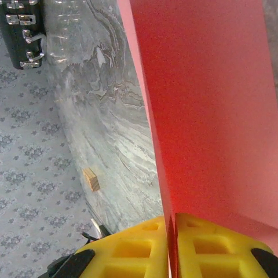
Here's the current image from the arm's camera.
the paper seen at (216, 116) offset from fingertips	1.8 cm right, 4.0 cm up, 2.0 cm forward.
fingertips to the small tan block seen at (90, 180)	36.6 cm.
